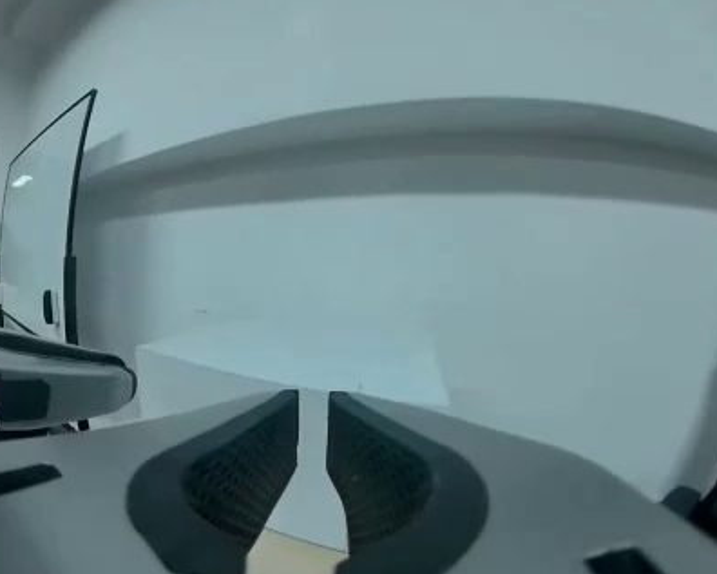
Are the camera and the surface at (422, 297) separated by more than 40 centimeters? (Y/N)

Y

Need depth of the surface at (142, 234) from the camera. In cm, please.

85.1 centimeters

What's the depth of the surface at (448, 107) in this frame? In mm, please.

504 millimeters

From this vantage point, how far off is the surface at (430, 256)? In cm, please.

66.1 centimeters

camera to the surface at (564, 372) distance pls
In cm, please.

60.6 centimeters

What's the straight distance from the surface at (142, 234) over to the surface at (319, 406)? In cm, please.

103.2 centimeters

